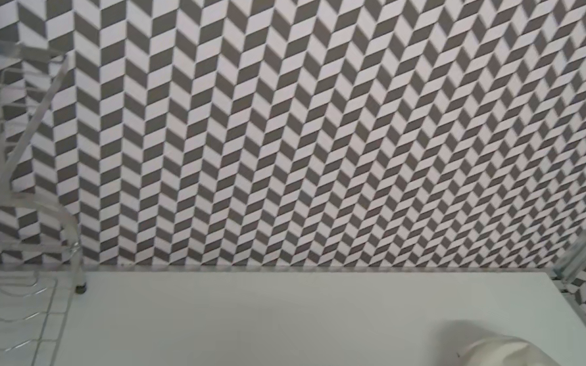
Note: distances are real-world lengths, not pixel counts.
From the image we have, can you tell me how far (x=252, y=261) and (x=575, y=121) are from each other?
529mm

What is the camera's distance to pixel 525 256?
901mm

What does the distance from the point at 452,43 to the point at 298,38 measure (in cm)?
19.4

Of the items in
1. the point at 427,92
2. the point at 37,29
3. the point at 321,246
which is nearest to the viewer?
the point at 37,29

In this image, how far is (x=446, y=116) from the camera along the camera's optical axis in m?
0.630

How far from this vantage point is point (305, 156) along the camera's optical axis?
2.027 feet

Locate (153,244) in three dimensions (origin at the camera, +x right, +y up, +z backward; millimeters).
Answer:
(-212, -86, -659)

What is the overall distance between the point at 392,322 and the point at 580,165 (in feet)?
1.270

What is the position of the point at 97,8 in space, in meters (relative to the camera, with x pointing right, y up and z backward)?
(-0.204, 0.170, -0.429)

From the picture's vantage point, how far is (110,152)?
54.3 cm

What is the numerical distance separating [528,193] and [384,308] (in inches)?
11.83

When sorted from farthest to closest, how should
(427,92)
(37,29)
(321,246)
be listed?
(321,246), (427,92), (37,29)

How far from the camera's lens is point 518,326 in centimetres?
85.1

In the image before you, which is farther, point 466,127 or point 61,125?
point 466,127

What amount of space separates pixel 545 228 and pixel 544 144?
0.209 meters

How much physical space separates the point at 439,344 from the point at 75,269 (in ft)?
1.864

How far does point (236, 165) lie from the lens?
602 millimetres

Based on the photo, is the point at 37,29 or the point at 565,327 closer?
the point at 37,29

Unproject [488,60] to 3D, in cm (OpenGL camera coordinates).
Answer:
(24.7, 14.9, -58.0)

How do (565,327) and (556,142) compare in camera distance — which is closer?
(556,142)

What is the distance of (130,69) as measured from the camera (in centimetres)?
47.9

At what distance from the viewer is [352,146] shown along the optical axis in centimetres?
62.6

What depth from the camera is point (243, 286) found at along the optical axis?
69.9cm
